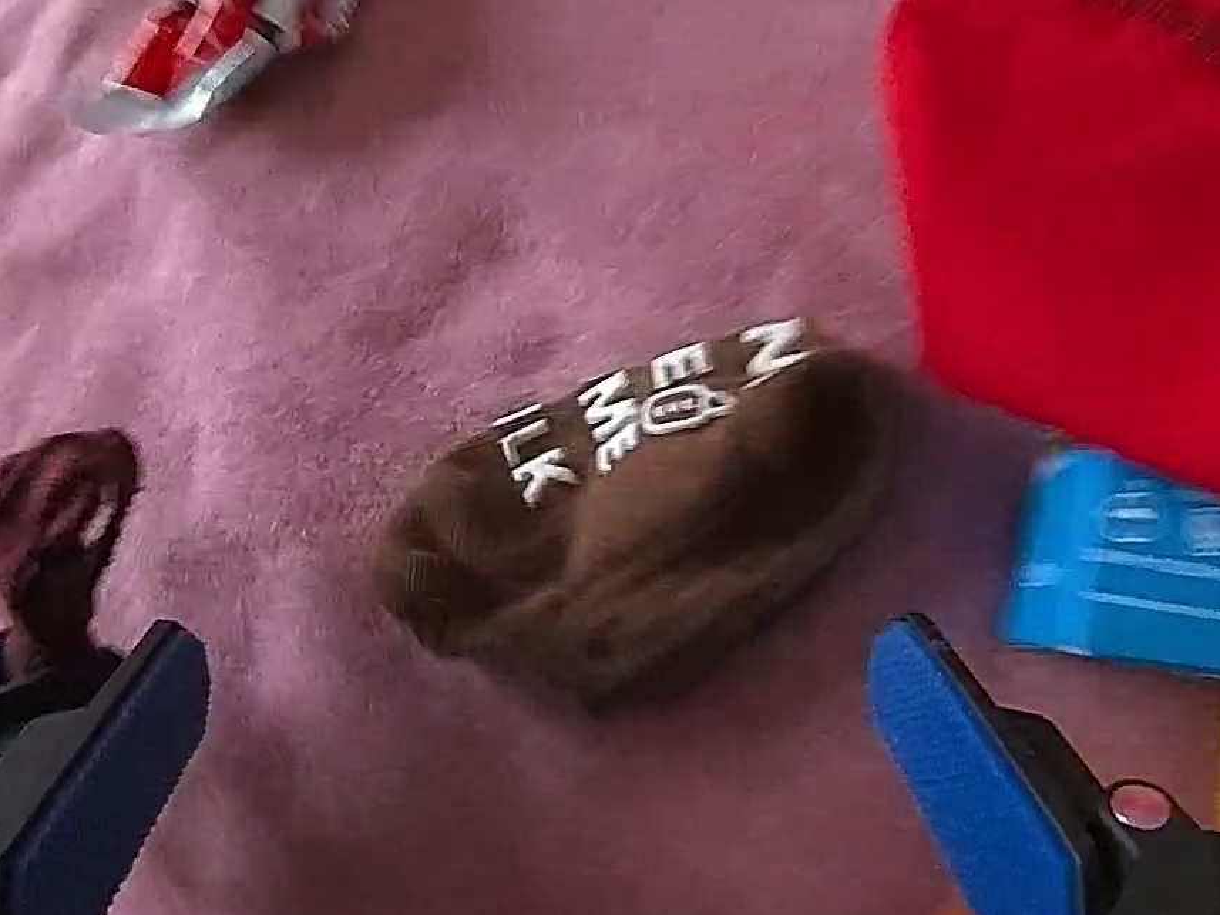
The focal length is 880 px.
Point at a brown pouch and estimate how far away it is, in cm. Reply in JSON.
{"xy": [642, 525], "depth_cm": 14.9}
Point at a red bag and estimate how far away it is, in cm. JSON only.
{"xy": [1182, 225], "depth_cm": 9.6}
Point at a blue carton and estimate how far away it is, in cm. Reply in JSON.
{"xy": [1155, 568], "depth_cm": 10.3}
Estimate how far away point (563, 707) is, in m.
0.161
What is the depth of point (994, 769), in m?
0.079
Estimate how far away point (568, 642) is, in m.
0.151
